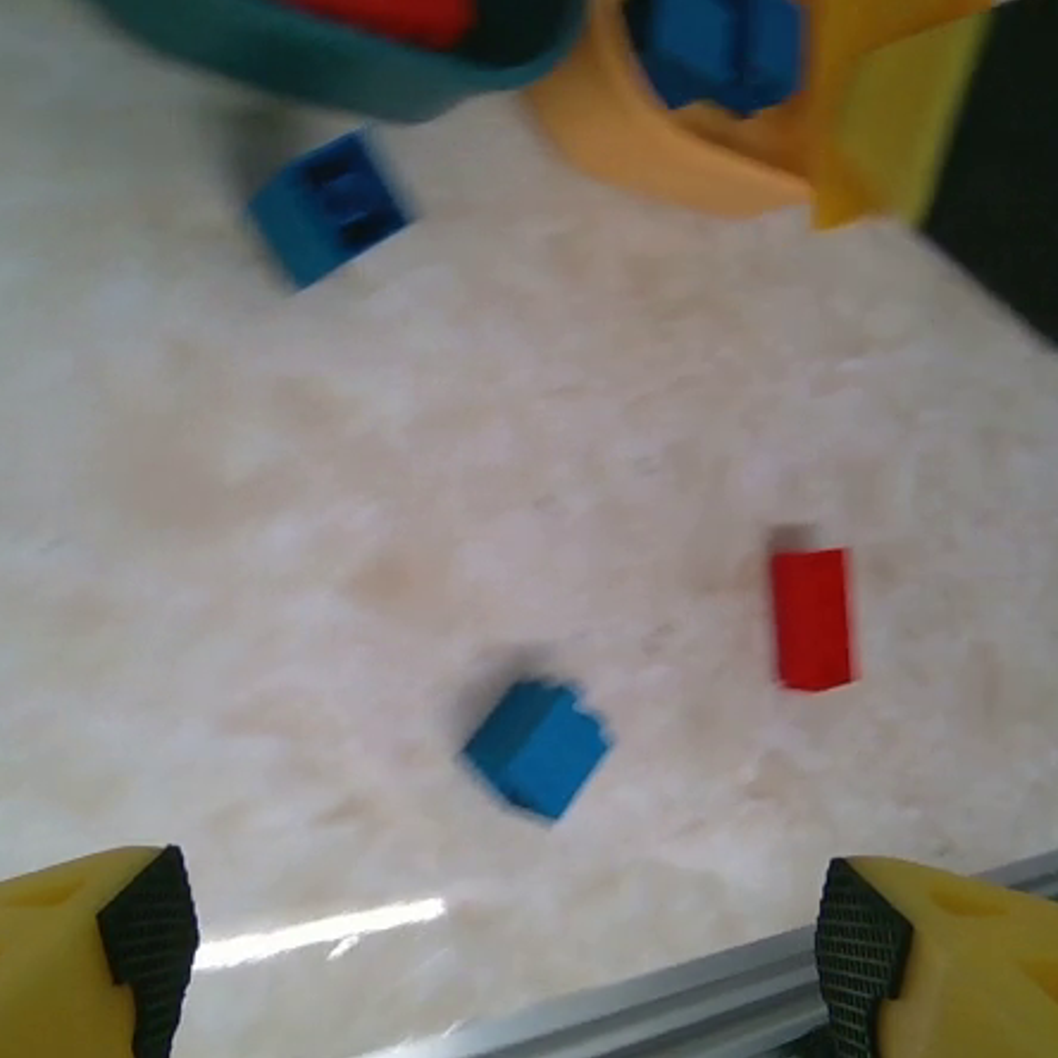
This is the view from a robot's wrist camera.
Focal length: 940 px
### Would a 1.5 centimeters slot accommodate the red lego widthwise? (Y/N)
N

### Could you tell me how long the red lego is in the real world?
roughly 6.4 centimeters

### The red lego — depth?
roughly 42.5 centimeters

